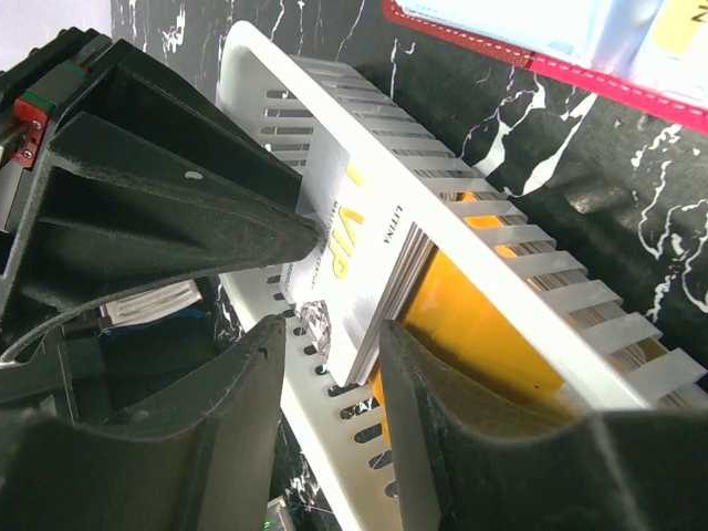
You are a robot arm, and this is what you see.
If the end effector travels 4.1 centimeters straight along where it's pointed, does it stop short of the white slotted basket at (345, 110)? no
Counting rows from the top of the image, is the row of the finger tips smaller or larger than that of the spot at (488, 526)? smaller
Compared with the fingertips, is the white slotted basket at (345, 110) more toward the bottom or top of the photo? top
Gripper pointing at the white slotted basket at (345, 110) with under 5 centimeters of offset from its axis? no
